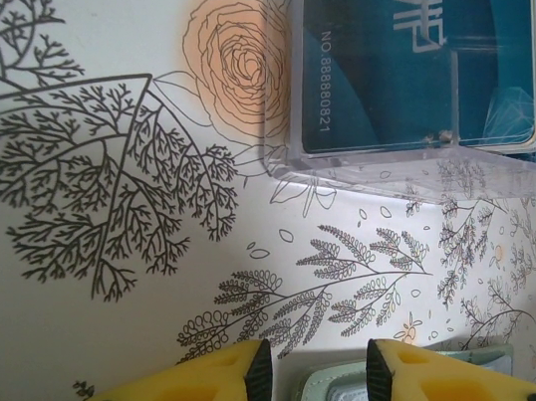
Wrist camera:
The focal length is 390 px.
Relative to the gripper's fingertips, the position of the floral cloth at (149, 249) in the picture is higher.
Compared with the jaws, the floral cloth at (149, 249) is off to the left.
